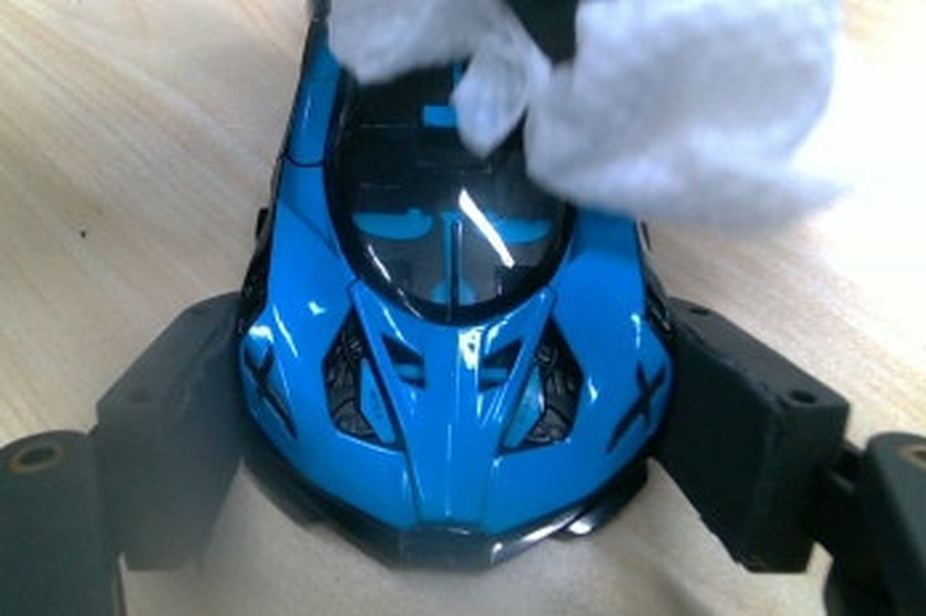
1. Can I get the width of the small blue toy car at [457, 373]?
Approximately 59 mm.
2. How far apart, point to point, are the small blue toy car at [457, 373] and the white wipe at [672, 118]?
Estimated: 46 mm.
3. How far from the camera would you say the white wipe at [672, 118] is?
Around 80 mm.
